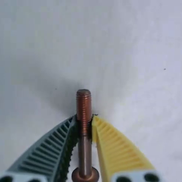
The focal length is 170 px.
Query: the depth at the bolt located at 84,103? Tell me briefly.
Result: 4.4 inches, roughly.
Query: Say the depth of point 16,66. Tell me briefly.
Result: That's 4.5 inches.
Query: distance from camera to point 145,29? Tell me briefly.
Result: That's 4.3 inches.
